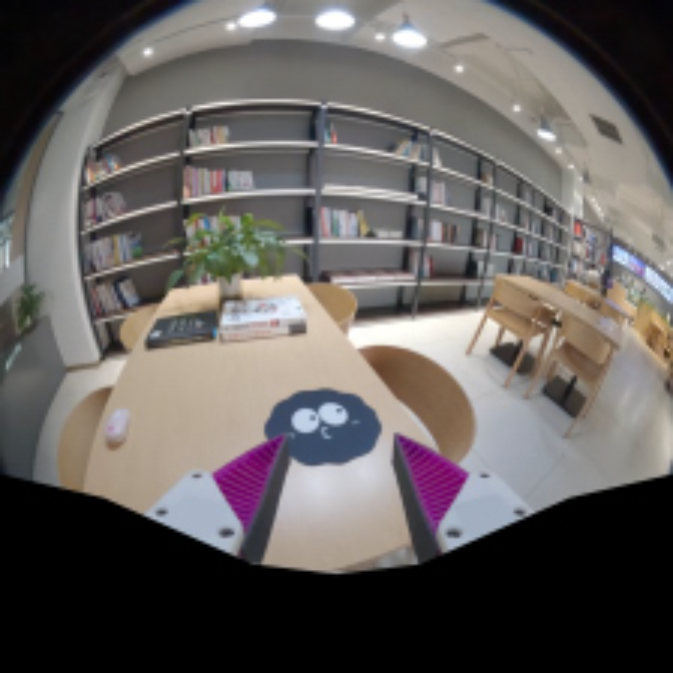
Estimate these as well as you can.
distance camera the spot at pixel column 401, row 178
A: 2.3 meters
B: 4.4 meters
A: 2.3 meters

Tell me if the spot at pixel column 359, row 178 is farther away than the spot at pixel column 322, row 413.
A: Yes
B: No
A: Yes

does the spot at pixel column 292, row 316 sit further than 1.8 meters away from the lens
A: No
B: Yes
A: No

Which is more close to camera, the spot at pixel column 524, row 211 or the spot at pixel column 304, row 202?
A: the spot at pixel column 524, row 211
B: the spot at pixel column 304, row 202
B: the spot at pixel column 304, row 202

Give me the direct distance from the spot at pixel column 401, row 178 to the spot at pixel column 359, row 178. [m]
0.5 meters

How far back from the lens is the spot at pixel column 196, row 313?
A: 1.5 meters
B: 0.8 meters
B: 0.8 meters

